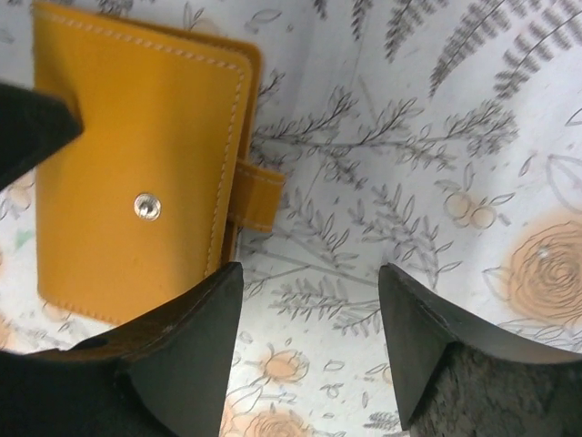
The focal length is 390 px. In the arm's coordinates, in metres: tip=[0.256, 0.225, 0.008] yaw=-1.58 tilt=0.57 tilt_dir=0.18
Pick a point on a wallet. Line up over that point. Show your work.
Wallet: pixel (151, 188)
Where the gripper would land: (311, 265)
Error right in the image ≈ -0.046 m
Error up in the image ≈ 0.036 m
Image right, in the arm's axes = (cos(yaw), sin(yaw)) = (cos(-1.58), sin(-1.58)) = (-0.009, -1.000)
Image up, in the arm's axes = (-sin(yaw), cos(yaw)) = (1.000, -0.009)
Move = error right * image right + error up * image up = -0.046 * (-0.009, -1.000) + 0.036 * (1.000, -0.009) = (0.036, 0.046) m
New position = tip + move = (0.256, 0.225) + (0.036, 0.046) = (0.292, 0.271) m
Distance to move = sqrt(0.036^2 + 0.046^2) = 0.058 m
Lined up before moving (within 0.02 m)? 0.058 >= 0.02, so no
